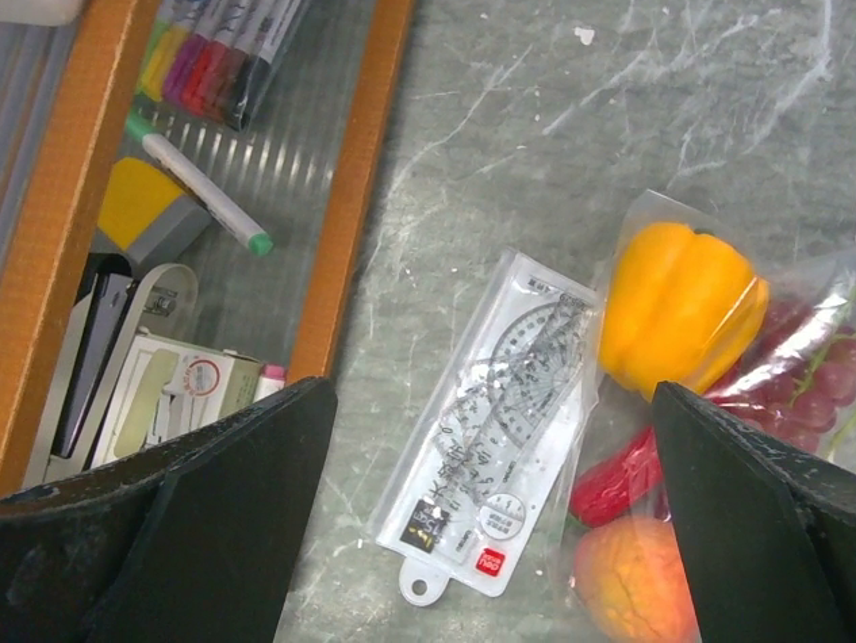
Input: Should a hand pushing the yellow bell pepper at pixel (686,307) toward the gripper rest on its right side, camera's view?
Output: yes
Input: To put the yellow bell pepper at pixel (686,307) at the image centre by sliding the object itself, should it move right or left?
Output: left
